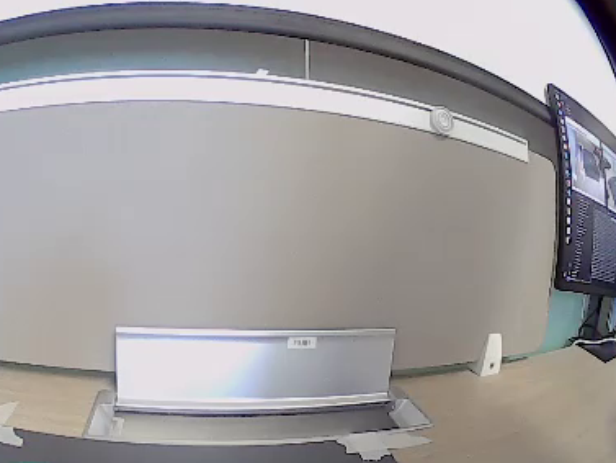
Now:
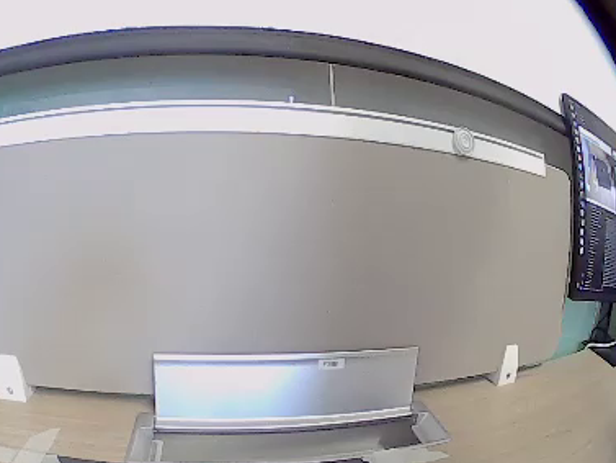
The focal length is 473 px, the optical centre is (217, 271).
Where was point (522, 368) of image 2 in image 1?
[506, 360]
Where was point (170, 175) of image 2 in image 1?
[141, 142]
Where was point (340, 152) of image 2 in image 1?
[314, 125]
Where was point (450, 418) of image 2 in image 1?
[430, 404]
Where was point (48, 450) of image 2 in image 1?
[4, 422]
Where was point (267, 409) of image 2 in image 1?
[234, 390]
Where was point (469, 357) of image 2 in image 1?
[448, 344]
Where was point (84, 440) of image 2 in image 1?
[41, 414]
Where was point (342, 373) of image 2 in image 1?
[313, 354]
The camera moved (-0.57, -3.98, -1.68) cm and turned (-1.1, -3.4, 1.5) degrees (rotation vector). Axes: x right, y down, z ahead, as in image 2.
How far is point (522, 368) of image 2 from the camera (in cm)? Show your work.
Same point in image 1: (506, 360)
Lens distortion: too large to triangulate
Depth by eye: about 55.8 cm
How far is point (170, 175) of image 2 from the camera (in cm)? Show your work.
Same point in image 1: (141, 142)
Lens distortion: too large to triangulate
Depth by eye: about 47.1 cm
